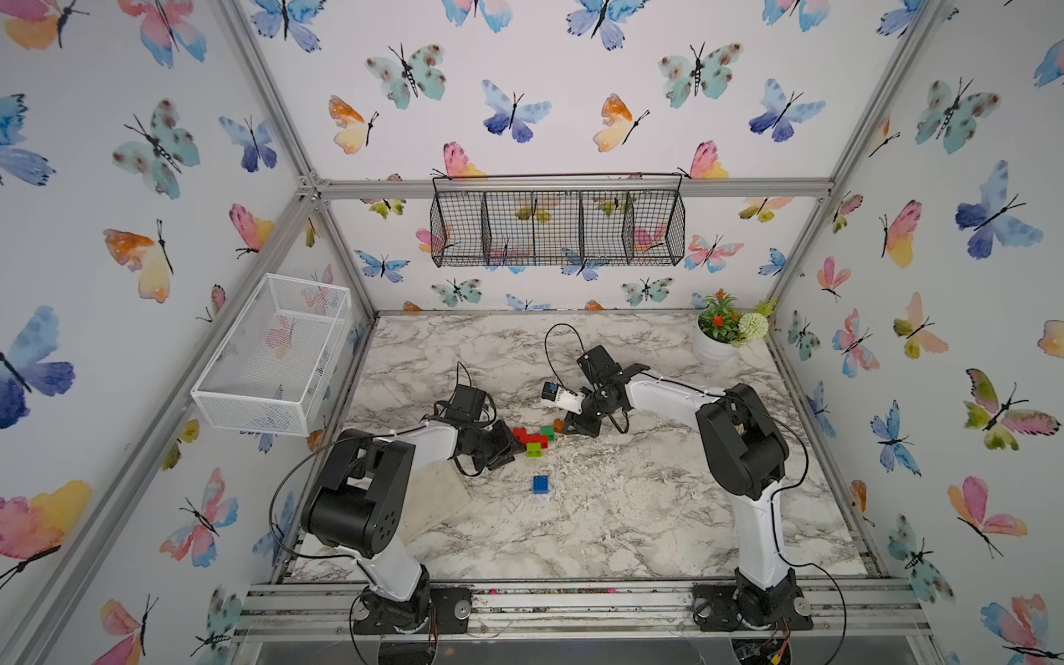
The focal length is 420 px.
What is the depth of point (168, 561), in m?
0.62
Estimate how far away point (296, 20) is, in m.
0.74
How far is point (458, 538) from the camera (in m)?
0.84
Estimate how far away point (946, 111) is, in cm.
70.3
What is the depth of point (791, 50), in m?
0.77
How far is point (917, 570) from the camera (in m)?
0.77
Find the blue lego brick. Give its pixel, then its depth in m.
(541, 483), 0.890 m
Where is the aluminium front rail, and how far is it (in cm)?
(264, 612), 76.4 cm
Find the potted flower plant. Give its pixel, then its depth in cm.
(720, 331), 100.7 cm
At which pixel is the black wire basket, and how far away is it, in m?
(503, 218), 0.992 m
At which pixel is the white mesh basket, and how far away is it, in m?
(280, 355), 0.885 m
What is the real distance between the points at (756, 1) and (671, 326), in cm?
72.5
